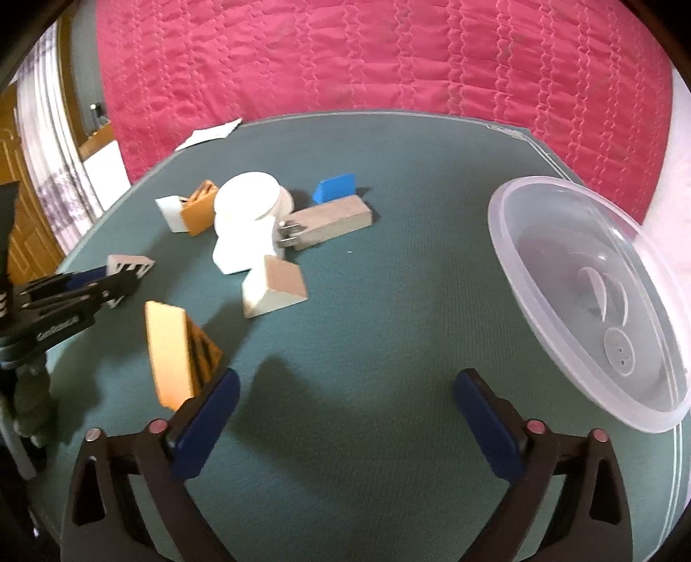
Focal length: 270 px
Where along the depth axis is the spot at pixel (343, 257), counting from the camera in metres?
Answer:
Around 0.176 m
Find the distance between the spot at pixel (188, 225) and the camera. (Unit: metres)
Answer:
Around 0.201 m
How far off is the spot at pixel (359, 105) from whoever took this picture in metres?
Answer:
Around 0.452 m
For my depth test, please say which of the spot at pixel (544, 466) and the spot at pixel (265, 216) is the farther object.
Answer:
The spot at pixel (265, 216)
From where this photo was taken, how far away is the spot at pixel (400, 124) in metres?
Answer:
Around 0.368 m
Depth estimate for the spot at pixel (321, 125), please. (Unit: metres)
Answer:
Around 0.389 m
